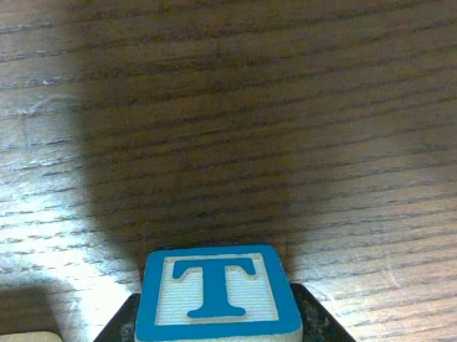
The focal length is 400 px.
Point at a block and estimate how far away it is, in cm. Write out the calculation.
Location: (217, 340)
Edge pixels: (137, 324), (301, 324)
Span in the image = 301 - 137 = 164 px
Real span: about 2.9 cm
Distance from the camera = focal length * real span / span in the image = 400 * 2.9 / 164 = 7.1 cm
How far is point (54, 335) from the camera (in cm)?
10.4
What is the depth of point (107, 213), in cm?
9.3
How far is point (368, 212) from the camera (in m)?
0.096
